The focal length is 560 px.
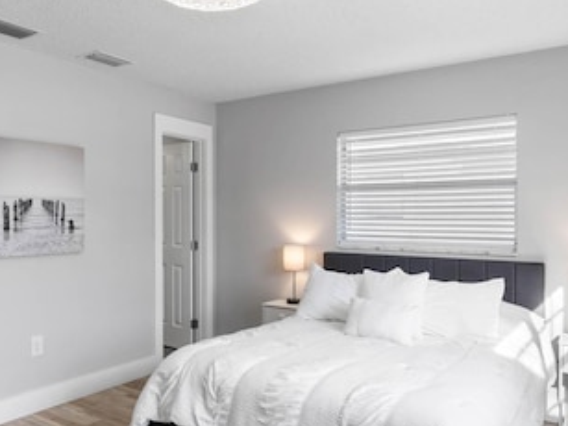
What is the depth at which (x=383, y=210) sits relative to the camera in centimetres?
463

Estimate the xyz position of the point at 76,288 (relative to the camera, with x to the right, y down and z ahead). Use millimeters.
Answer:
(-1572, 567, 4073)

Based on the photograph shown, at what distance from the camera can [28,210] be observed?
12.1 ft

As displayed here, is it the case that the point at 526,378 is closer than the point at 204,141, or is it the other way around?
the point at 526,378

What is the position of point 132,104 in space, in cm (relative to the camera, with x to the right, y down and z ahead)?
(-126, -88, 462)

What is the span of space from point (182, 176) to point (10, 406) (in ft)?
9.14

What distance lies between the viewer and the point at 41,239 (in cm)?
378

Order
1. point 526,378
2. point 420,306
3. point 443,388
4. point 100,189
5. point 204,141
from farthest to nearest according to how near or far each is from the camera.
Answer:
point 204,141 > point 100,189 > point 420,306 > point 526,378 > point 443,388

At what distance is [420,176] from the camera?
448 centimetres

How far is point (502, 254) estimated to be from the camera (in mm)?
4119

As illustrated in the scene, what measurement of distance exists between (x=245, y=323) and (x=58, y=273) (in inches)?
75.8

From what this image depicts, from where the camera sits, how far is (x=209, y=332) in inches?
212

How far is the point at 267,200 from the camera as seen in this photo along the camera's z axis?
17.0 ft

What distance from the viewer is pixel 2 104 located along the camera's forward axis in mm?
3602

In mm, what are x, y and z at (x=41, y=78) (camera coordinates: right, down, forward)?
(-1694, -925, 3863)

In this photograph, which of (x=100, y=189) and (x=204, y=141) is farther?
(x=204, y=141)

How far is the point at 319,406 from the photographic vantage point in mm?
2309

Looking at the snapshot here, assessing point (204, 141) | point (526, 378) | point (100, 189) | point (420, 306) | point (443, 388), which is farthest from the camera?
point (204, 141)

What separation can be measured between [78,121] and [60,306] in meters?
1.38

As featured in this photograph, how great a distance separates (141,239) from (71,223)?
76 cm

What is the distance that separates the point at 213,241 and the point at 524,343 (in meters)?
2.94

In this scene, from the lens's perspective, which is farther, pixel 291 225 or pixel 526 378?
pixel 291 225

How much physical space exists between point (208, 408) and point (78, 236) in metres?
2.02
